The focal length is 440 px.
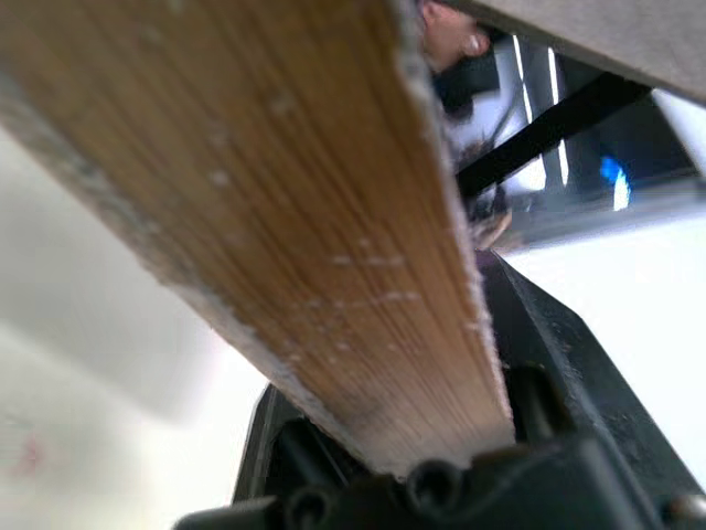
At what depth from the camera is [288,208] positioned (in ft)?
0.15

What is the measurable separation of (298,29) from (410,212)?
0.02 m

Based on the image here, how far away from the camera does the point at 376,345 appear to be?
0.06m

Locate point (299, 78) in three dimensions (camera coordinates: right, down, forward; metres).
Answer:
(-0.004, -0.016, 0.039)

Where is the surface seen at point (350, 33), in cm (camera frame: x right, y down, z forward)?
(0.0, -1.9, 3.6)

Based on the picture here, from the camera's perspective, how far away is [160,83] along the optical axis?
37 millimetres

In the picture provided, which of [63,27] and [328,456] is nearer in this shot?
[63,27]

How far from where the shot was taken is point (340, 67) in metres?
0.04

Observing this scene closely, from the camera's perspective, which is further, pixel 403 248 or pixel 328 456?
pixel 328 456

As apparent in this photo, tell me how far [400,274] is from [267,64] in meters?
0.03

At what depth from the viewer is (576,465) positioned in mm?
54

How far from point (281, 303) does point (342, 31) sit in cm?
3.3

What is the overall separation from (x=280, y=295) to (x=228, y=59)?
28 mm

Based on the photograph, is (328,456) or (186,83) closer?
(186,83)

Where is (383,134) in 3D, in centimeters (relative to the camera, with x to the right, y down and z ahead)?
(0.4, -1.3, 4.2)

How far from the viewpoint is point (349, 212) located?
48mm

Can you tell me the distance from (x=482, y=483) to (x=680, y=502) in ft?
0.09

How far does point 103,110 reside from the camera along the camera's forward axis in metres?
0.04

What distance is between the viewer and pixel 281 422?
0.07 meters

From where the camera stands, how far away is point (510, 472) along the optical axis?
55 mm

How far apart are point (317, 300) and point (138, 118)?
29 mm
